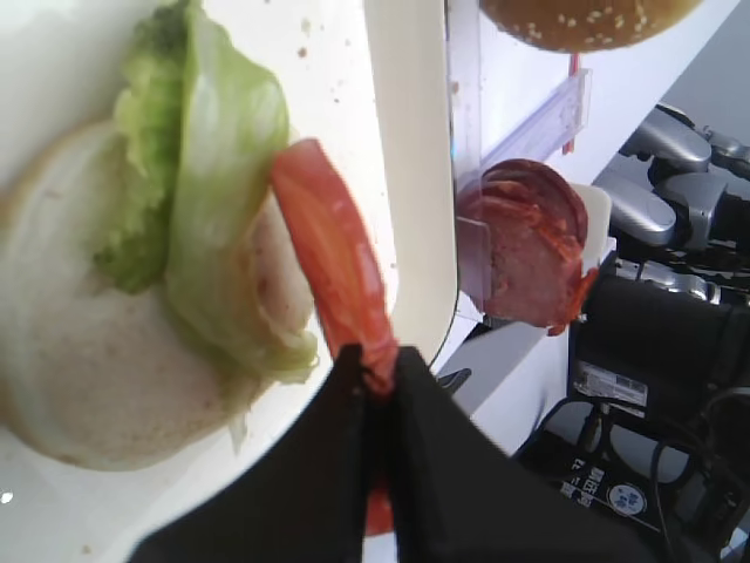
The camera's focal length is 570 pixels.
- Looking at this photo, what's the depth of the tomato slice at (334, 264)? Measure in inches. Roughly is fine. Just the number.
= 4
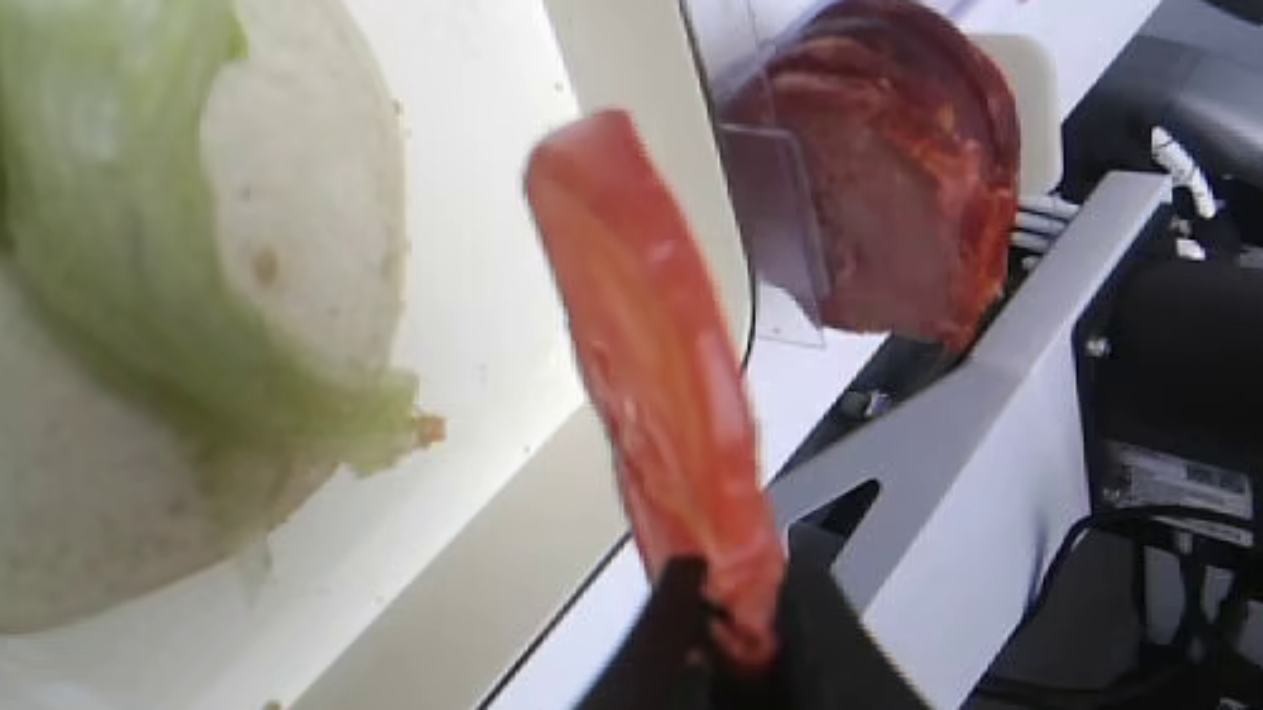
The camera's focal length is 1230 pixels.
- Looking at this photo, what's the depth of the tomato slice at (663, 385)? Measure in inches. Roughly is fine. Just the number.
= 4
